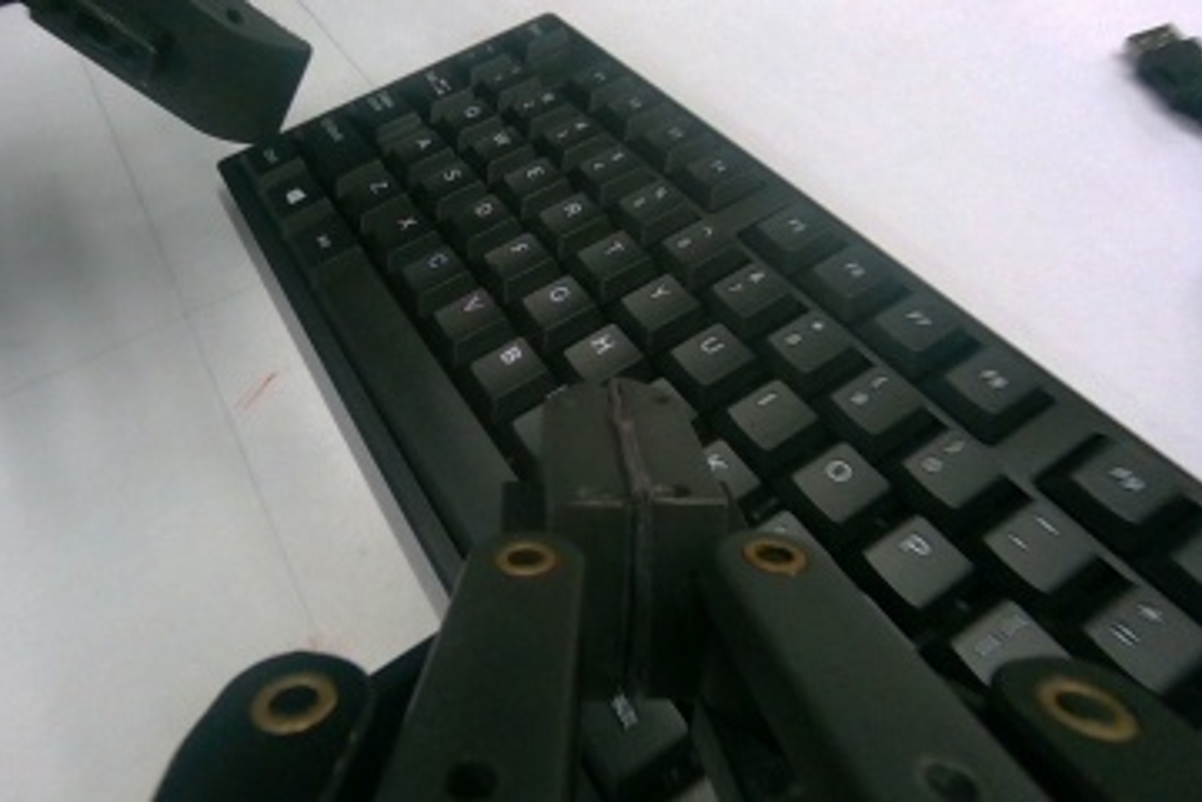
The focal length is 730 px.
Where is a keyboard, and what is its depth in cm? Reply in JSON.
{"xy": [529, 238], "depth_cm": 18.4}
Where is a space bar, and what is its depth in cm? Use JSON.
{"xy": [459, 466], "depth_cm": 15.1}
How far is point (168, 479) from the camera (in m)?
0.18
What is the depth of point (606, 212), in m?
0.19
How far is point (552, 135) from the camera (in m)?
0.21
